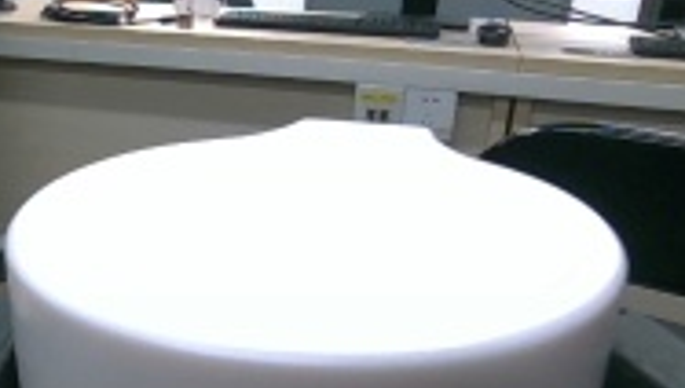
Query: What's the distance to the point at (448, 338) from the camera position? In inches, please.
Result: It's about 2.5 inches away.
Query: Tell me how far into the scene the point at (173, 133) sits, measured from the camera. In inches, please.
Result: Roughly 60.3 inches from the viewpoint.
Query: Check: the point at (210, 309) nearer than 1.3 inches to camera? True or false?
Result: False.
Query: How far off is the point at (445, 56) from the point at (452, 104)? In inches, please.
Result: ~3.3 inches
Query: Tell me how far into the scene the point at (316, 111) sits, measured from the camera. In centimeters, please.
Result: It's roughly 148.1 centimeters from the lens.
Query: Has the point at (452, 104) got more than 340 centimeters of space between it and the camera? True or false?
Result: False.
